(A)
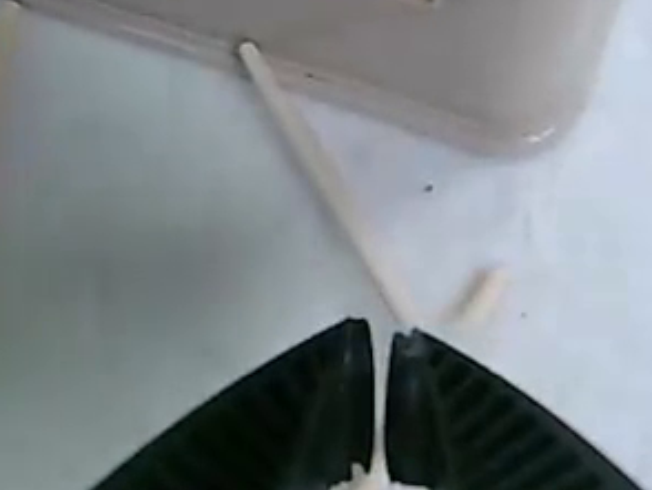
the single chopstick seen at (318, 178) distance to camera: 220 millimetres
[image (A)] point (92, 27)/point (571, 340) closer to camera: point (571, 340)
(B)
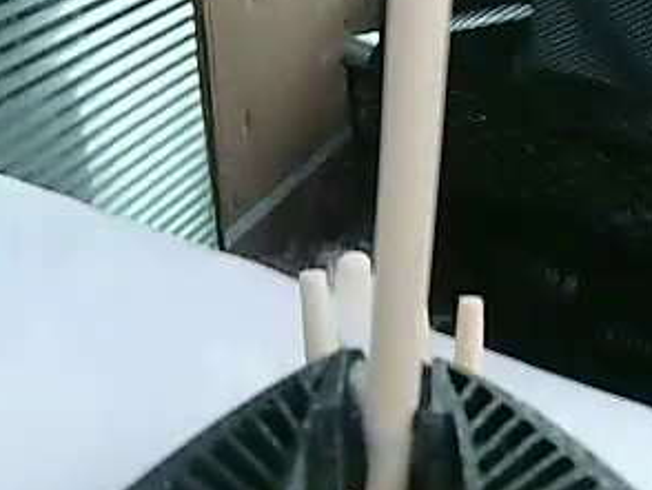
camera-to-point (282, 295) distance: 429 millimetres
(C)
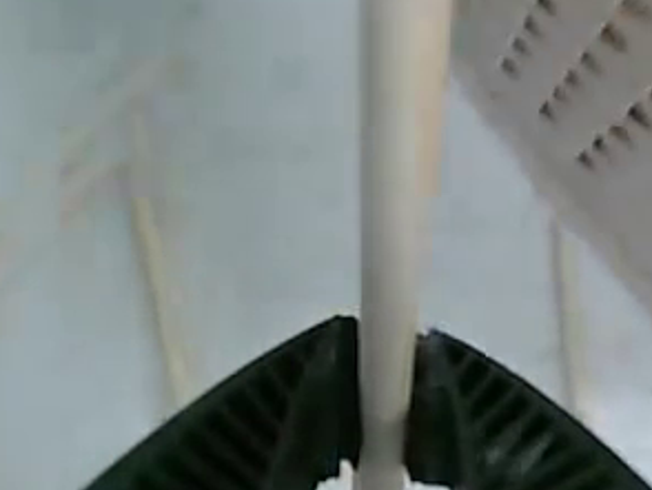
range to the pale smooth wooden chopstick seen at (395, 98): 126 millimetres
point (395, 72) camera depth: 124 millimetres
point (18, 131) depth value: 290 millimetres
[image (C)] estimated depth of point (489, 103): 286 millimetres
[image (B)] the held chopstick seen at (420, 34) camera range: 118 millimetres
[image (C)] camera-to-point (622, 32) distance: 192 millimetres
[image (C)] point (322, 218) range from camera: 286 millimetres
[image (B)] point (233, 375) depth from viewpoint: 390 millimetres
